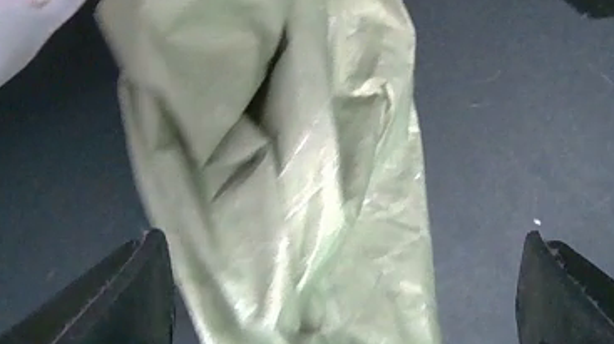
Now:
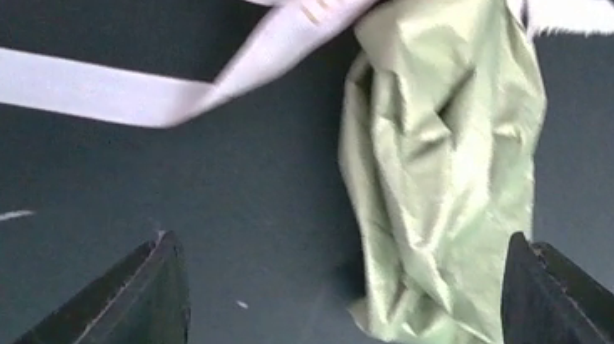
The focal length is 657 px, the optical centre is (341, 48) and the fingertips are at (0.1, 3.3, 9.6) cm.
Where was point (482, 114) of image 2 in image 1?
[313, 100]
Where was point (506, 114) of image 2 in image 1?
[361, 67]
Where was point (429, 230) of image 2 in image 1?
[265, 294]
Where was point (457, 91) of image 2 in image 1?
[270, 72]
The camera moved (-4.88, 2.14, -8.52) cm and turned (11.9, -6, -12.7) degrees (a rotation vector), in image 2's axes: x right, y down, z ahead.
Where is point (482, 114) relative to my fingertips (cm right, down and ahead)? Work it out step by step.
Match in image 1: (313, 100)
Lens distortion: small
With the camera's turn undone = (313, 100) rotated by (-11.9, 6, 12.7) degrees = (355, 241)
Shift in x = 355 - 482 = -127 px
Pixels from centre = 355 - 341 = 14 px
Depth = (focal length * move right - pixels from centre * move ahead) / shift = (657 * (-4.88) - 14 * (-8.52)) / (-127) = (-3206.16 - (-119.28)) / (-127) = -3086.88 / (-127) = 24.3 cm
Right of the camera = (x - centre x) * depth / focal length = (482 - 341) * 24.3 / 657 = 5.2 cm
Down from the camera = (y - centre y) * depth / focal length = (114 - 48) * 24.3 / 657 = 2.4 cm
From the fingertips = (right, down, depth) - fingertips = (5.2, 2.4, 24.3) - (0.1, 3.3, 9.6) = (5.1, -0.9, 14.7) cm
Would the fingertips close on that exact spot? no
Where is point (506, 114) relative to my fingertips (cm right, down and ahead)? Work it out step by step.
Match in image 1: (361, 67)
Lens distortion: small
With the camera's turn undone = (361, 67) rotated by (-11.9, 6, 12.7) degrees = (411, 218)
Shift in y = 218 - 114 = 104 px
Pixels from centre = 218 - 48 = 170 px
Depth = (focal length * move down - pixels from centre * move ahead) / shift = (657 * 2.14 - 170 * (-8.52)) / 104 = (1405.98 - (-1448.4)) / 104 = 2854.38 / 104 = 27.4 cm
Right of the camera = (x - centre x) * depth / focal length = (506 - 341) * 27.4 / 657 = 6.9 cm
Down from the camera = (y - centre y) * depth / focal length = (114 - 48) * 27.4 / 657 = 2.8 cm
From the fingertips = (right, down, depth) - fingertips = (6.9, 2.8, 27.4) - (0.1, 3.3, 9.6) = (6.8, -0.5, 17.8) cm
Would the fingertips close on that exact spot? no
